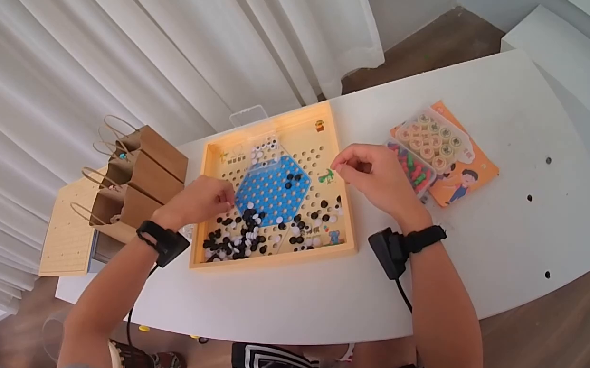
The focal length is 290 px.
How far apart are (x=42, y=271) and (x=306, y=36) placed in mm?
1150

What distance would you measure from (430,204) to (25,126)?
1279mm

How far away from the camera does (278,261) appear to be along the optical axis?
488mm

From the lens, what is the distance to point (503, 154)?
0.409 meters

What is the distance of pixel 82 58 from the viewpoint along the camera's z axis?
2.182ft

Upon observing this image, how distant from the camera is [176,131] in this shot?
1.029 meters

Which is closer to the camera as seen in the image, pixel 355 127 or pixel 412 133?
pixel 412 133

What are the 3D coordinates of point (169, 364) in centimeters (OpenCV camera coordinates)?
(-47.8, 78.5, 97.2)

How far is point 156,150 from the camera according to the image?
0.591 meters

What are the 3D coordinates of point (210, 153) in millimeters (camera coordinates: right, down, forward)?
(-194, -69, 653)

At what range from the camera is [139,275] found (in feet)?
1.266

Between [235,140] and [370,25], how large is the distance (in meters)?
0.744

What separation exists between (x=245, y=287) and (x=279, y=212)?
0.494ft

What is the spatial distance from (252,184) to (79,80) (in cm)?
74.1

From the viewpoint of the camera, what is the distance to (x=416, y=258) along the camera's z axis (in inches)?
13.72

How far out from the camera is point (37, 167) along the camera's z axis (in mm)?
846

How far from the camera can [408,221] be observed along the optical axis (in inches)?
14.27

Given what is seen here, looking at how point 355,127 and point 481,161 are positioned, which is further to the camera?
point 355,127

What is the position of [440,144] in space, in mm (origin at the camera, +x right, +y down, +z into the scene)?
(249, -58, 448)

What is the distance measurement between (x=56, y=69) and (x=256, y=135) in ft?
2.442
